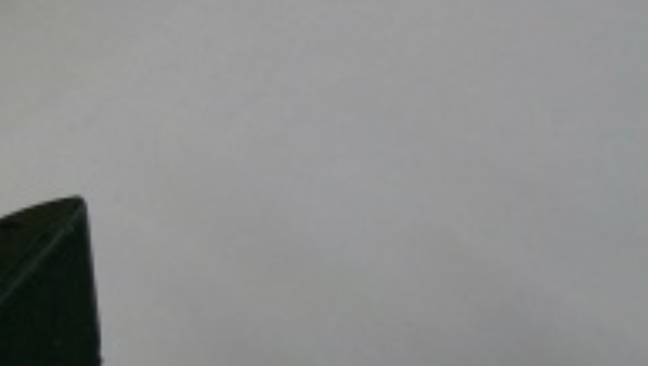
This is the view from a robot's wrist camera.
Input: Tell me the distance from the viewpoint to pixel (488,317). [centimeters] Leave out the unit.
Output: 20.0
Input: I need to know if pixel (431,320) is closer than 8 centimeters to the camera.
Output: Nope
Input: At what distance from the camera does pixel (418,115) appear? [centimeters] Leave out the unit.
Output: 24.4
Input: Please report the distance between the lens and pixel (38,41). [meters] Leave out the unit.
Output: 0.258
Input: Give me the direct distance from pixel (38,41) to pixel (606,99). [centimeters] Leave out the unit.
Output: 20.0
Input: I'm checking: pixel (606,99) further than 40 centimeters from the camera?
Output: Nope
